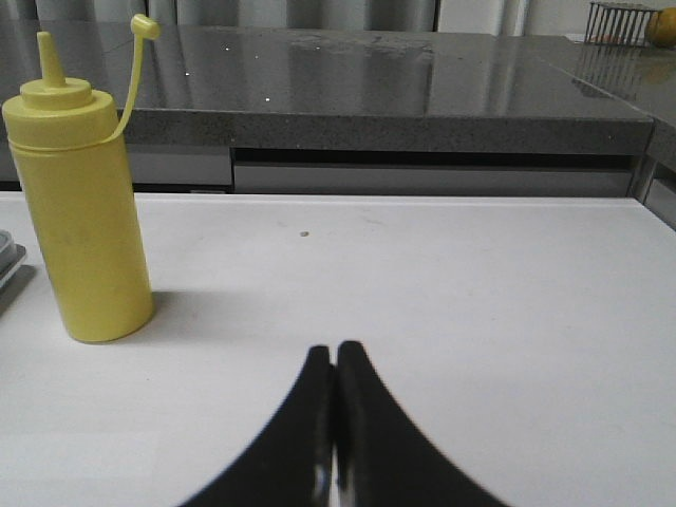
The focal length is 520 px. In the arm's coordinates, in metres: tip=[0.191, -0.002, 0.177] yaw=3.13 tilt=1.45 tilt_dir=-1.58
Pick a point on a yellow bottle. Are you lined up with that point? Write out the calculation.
Yellow bottle: pixel (64, 131)
Going straight down, the gripper lands: below the image
Error right in the image ≈ -0.155 m
Error up in the image ≈ 0.199 m
Image right, in the arm's axes = (cos(yaw), sin(yaw)) = (cos(3.13), sin(3.13)) = (-1.000, 0.012)
Image up, in the arm's axes = (-sin(yaw), cos(yaw)) = (-0.012, -1.000)
Move = error right · image right + error up · image up = -0.155 · (-1.000, 0.012) + 0.199 · (-0.012, -1.000) = (0.153, -0.201) m
Goal = tip + move = (0.191, -0.002) + (0.153, -0.201) = (0.344, -0.203) m
Length of the move = √(0.153² + (-0.201)²) = 0.253 m
Lined up (within 0.02 m)? 0.253 ≥ 0.02, so no
